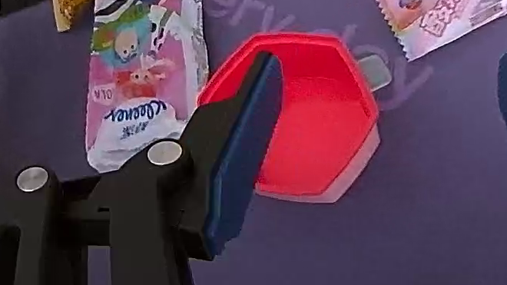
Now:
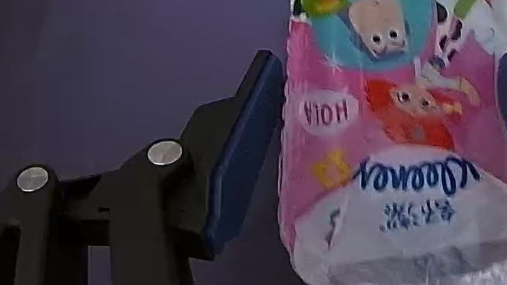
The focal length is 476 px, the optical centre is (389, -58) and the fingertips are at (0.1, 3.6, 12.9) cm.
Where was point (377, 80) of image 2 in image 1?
[124, 71]
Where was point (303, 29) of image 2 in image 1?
[96, 57]
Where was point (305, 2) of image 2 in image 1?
[97, 45]
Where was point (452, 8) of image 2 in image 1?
[158, 22]
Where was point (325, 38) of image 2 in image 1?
[105, 59]
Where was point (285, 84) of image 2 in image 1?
[94, 83]
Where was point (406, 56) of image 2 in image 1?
[137, 55]
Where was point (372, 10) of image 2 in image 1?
[123, 37]
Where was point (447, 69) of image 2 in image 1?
[157, 55]
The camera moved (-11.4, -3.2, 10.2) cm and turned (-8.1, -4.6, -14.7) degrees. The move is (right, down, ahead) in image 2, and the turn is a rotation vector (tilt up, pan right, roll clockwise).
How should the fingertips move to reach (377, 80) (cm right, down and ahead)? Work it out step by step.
Same point in image 1: (124, 71)
Lens distortion: too large to triangulate
Estimated depth ≈ 11.0 cm
Right of the camera = (x − centre x) × depth ÷ focal length = (377 − 389) × 11.0 ÷ 476 = -0.3 cm
Down from the camera = (y − centre y) × depth ÷ focal length = (80 − (-58)) × 11.0 ÷ 476 = 3.2 cm
From the fingertips = (right, down, depth) − fingertips = (-0.3, 3.2, 11.0) − (0.1, 3.6, 12.9) = (-0.4, -0.4, -1.9) cm
Between the fingers? yes
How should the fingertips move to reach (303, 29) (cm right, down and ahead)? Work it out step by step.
Same point in image 1: (96, 57)
Lens distortion: too large to triangulate
Estimated depth ≈ 11.8 cm
Right of the camera = (x − centre x) × depth ÷ focal length = (303 − 389) × 11.8 ÷ 476 = -2.1 cm
Down from the camera = (y − centre y) × depth ÷ focal length = (29 − (-58)) × 11.8 ÷ 476 = 2.2 cm
From the fingertips = (right, down, depth) − fingertips = (-2.1, 2.2, 11.8) − (0.1, 3.6, 12.9) = (-2.2, -1.4, -1.1) cm
Between the fingers? maybe
